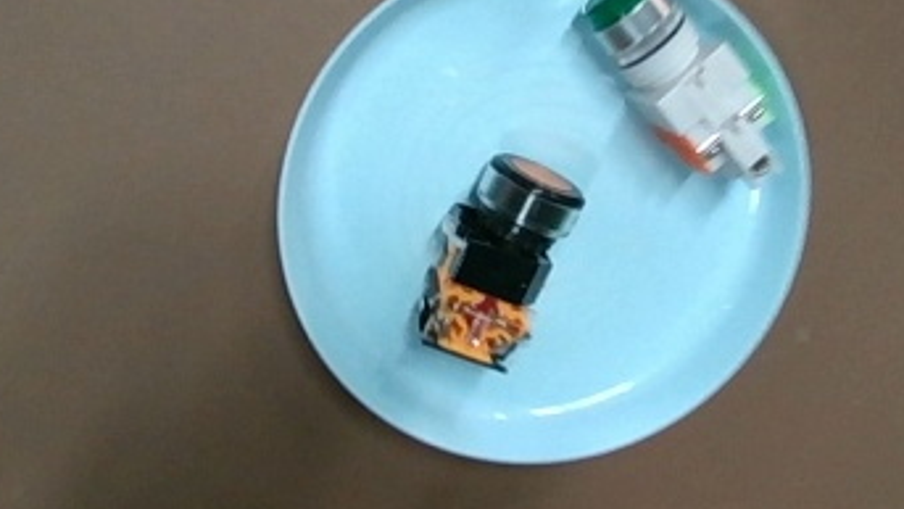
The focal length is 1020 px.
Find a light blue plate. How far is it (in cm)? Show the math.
Pixel: (470, 67)
Edge pixels: (280, 201), (807, 201)
Span in the image = 807 - 280 = 527 px
Real span ≈ 18.3 cm
Depth = focal length * real span / span in the image = 1020 * 18.3 / 527 = 35.4 cm
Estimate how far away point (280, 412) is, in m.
0.368
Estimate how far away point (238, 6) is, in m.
0.327
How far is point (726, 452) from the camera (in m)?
0.408
